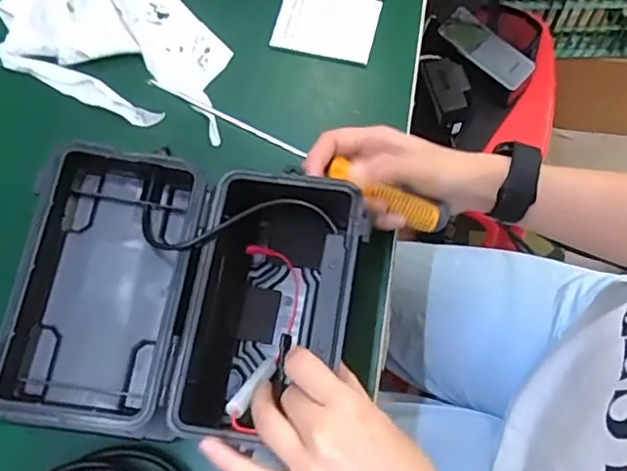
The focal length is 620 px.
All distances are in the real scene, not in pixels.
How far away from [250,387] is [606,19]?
83.5 cm

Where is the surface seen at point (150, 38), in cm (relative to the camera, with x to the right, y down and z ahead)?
(-13.9, -16.9, 54.5)

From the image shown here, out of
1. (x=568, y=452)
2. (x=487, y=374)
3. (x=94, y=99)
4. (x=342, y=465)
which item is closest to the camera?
(x=342, y=465)

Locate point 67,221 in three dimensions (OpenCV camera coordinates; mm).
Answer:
(-168, -10, 439)

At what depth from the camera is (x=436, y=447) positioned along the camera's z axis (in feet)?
2.001

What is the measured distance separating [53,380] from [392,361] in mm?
370

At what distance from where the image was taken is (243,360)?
0.459 m

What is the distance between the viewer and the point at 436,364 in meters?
0.642

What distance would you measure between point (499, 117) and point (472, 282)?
24.0cm

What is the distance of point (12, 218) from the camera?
0.538m

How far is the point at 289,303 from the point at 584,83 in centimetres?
80.4

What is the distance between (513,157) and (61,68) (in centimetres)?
38.4

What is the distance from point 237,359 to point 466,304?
11.39 inches

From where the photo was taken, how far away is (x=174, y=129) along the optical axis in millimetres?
529

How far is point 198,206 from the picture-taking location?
16.52 inches

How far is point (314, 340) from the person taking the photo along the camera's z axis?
38.7 cm

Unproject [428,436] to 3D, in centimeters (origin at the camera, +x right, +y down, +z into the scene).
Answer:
(11.6, 20.2, 61.6)

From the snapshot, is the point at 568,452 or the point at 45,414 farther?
the point at 568,452

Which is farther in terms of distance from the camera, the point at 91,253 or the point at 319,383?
the point at 91,253

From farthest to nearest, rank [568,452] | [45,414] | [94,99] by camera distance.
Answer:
1. [94,99]
2. [568,452]
3. [45,414]

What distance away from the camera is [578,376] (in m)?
0.449

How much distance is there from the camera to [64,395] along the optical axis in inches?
16.10

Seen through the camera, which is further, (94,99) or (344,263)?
(94,99)
